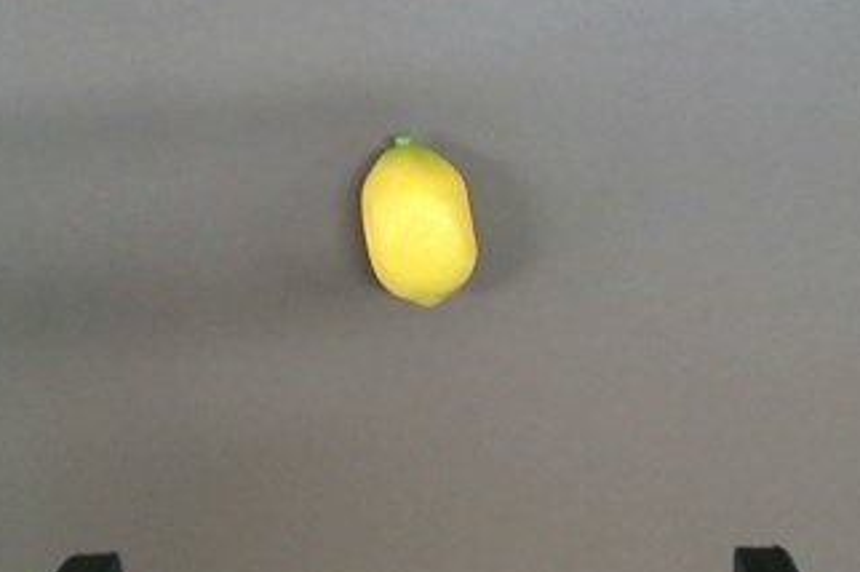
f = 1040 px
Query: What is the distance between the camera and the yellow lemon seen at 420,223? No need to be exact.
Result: 55 centimetres
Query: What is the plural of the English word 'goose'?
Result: Geese
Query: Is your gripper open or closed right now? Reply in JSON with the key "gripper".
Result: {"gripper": "open"}
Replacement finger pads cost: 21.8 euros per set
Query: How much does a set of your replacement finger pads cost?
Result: 21.8 euros
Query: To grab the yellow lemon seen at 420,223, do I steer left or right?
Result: Left
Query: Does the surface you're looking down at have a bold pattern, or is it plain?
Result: The surface is plain, with no bold pattern on it.
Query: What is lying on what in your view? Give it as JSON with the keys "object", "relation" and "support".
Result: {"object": "lemon", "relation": "on", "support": "grey surface"}
